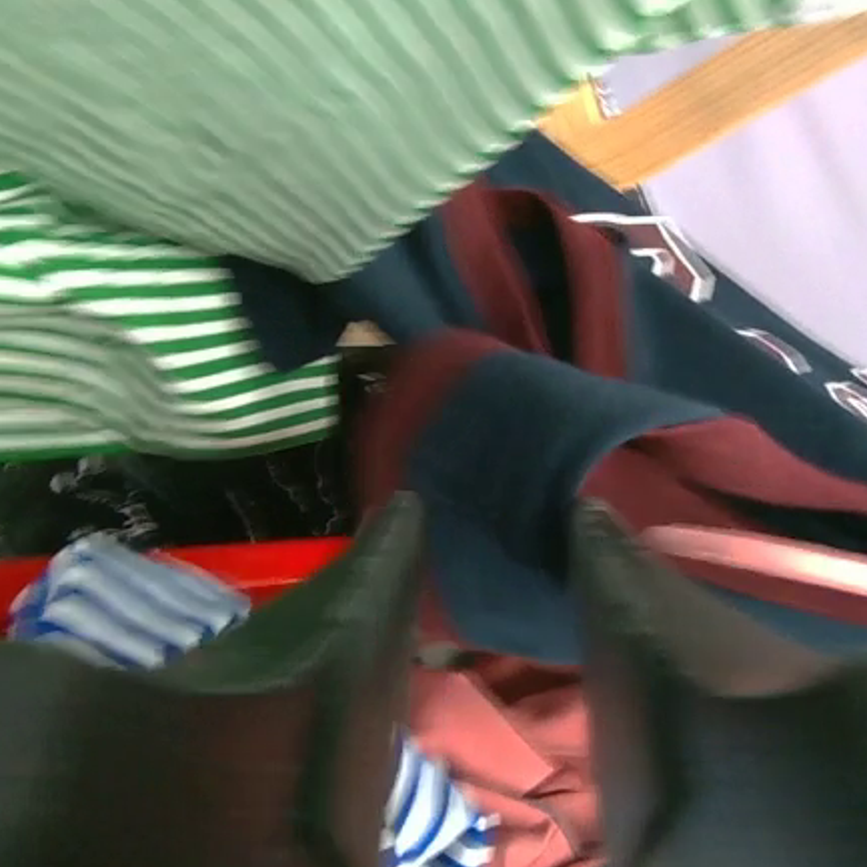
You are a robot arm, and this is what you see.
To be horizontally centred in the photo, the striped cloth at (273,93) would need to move right.
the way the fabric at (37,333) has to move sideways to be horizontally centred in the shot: right.
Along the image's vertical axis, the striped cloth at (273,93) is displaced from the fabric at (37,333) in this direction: up.
